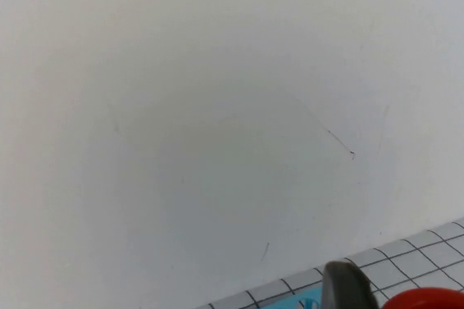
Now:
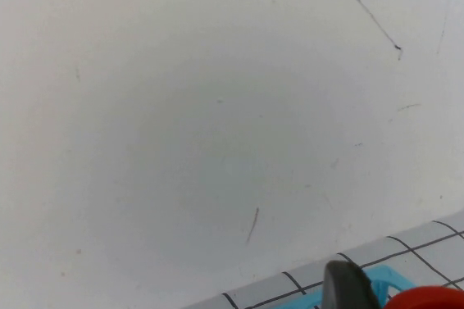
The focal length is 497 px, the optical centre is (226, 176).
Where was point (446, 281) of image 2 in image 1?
[386, 290]
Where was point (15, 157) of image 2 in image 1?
[142, 226]
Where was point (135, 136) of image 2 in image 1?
[203, 211]
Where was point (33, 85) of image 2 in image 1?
[155, 191]
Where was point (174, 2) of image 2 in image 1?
[229, 143]
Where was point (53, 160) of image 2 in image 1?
[160, 226]
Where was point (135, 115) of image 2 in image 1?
[204, 201]
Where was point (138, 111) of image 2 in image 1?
[205, 199]
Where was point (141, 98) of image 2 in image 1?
[208, 192]
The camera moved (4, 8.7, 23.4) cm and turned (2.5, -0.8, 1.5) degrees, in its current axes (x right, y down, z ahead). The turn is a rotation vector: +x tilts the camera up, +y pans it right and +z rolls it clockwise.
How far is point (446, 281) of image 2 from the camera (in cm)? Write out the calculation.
Match in image 1: (386, 290)
Lens distortion: small
Corrected for the turn = (386, 290) rotated by (-2.5, 0.8, -1.5) degrees = (399, 309)
Parallax in x = 399 - 446 = -47 px
Pixels from centre = 399 - 226 = 173 px
Depth = (focal length * move right - pixels from centre * move ahead) / parallax = (497 * 4 - 173 * 23.4) / (-47) = (1988 - 4048.2) / (-47) = -2060.2 / (-47) = 43.8 cm
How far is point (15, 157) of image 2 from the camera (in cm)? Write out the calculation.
Match in image 1: (142, 226)
Lens distortion: small
Corrected for the turn = (142, 226) rotated by (-2.5, 0.8, -1.5) degrees = (150, 250)
Parallax in x = 150 - 15 = 135 px
Pixels from centre = 150 - 226 = -76 px
Depth = (focal length * move right - pixels from centre * move ahead) / parallax = (497 * 4 - (-76) * 23.4) / 135 = (1988 - (-1778.4)) / 135 = 3766.4 / 135 = 27.9 cm
